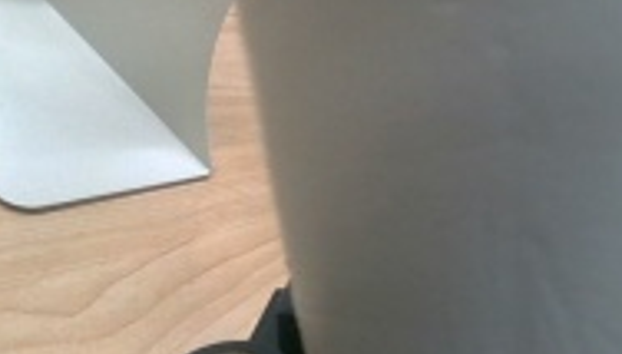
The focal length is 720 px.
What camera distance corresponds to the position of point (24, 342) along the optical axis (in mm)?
209

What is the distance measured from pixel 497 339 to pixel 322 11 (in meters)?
0.028

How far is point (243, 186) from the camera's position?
1.038 ft

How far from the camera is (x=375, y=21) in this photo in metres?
0.046

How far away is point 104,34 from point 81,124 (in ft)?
0.175

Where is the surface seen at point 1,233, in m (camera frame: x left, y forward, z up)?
(0.090, 0.235, -0.017)

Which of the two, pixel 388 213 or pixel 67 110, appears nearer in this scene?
pixel 388 213

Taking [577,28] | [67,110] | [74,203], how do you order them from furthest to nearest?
[67,110]
[74,203]
[577,28]

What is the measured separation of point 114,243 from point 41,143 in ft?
0.155

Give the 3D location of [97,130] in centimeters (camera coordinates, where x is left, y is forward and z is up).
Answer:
(7.8, 29.2, 1.7)

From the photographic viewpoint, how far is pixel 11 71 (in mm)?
296

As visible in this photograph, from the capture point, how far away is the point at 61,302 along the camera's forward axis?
0.736ft

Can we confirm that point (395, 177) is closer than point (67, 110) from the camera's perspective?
Yes

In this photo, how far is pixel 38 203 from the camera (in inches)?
9.80

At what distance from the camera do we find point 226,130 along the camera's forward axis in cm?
34.4

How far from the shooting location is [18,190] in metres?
0.249

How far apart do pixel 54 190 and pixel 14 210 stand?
0.016 metres

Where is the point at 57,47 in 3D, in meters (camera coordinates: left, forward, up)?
(0.101, 0.320, 0.052)

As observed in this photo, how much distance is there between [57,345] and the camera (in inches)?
8.37

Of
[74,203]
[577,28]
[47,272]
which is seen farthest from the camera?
[74,203]

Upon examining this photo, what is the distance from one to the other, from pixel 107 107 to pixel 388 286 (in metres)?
0.266

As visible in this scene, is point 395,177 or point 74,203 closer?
point 395,177
